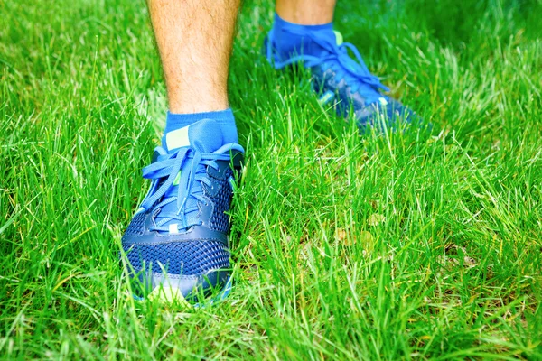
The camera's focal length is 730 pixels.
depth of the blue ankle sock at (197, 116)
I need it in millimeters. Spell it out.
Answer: Eight hundred twenty-eight millimetres
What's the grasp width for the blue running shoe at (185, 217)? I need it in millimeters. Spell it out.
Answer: Ninety-four millimetres
